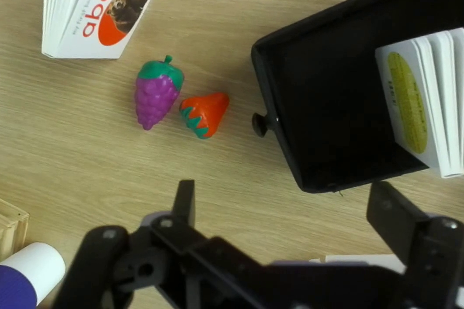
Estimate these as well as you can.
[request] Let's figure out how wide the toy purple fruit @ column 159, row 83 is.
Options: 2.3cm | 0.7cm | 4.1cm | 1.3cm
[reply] 4.1cm
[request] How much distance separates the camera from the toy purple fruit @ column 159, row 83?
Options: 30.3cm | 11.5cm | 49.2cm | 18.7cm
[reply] 30.3cm
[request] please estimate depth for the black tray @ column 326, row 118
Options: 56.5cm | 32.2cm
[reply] 32.2cm
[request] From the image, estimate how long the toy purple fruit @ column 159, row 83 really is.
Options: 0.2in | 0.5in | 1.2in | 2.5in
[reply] 2.5in
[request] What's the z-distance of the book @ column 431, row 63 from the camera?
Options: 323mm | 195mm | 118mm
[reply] 195mm
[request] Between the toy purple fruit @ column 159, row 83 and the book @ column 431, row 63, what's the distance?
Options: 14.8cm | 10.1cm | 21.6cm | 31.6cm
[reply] 21.6cm
